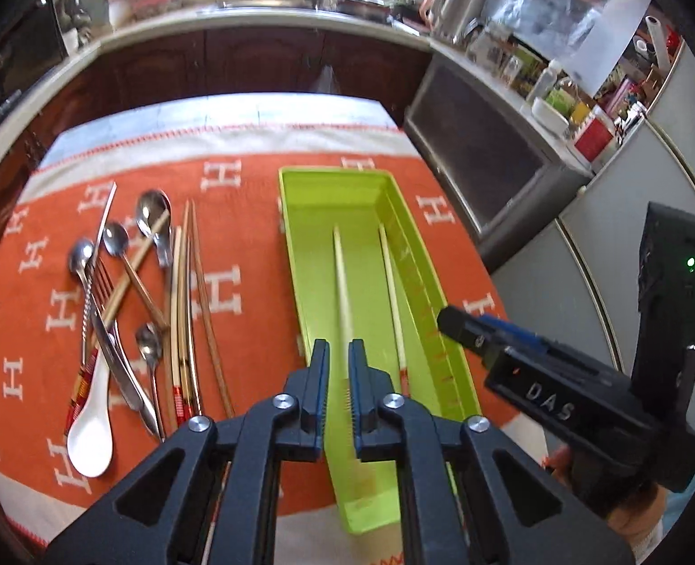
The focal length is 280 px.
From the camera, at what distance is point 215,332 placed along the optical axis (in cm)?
20.2

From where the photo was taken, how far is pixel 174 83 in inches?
21.98

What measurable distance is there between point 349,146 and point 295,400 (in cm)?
36.2

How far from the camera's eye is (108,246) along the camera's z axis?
199 millimetres

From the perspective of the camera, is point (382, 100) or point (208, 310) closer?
point (208, 310)

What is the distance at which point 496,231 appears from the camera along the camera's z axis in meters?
0.637

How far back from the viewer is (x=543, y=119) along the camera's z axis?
45.4cm

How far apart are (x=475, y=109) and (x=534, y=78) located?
29.2 cm

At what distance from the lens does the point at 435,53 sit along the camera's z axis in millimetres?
644

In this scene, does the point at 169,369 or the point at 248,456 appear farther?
the point at 169,369

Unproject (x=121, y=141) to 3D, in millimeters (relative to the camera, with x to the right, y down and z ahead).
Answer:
(-337, -208, 269)

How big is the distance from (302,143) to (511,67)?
0.808 meters

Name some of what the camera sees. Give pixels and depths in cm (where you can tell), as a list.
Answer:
- pale cream chopstick (343,277): 25.0 cm
- fork (102,282): 18.5 cm
- long lime-green plastic tray (302,223): 27.1 cm
- white ceramic soup spoon (93,421)

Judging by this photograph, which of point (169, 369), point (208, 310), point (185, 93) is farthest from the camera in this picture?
point (185, 93)

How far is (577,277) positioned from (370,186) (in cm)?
49.4

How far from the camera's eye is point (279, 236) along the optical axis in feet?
0.851

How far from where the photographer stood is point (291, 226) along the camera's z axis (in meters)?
0.265

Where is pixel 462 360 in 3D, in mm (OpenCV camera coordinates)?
(87, 60, 192)
